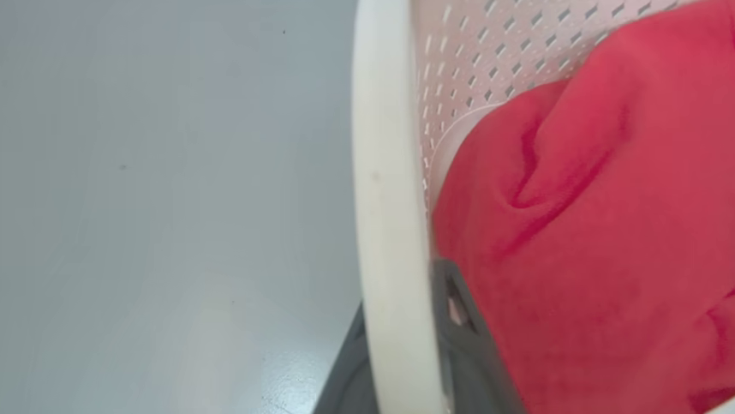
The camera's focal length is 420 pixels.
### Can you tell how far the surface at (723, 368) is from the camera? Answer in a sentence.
The camera is separated from the surface at (723, 368) by 4.9 inches.

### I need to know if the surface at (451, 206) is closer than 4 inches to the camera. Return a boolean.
False

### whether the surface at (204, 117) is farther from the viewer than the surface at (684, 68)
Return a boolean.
True

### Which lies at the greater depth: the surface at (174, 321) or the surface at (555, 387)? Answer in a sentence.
Measured from the camera, the farther of the surface at (174, 321) and the surface at (555, 387) is the surface at (174, 321).

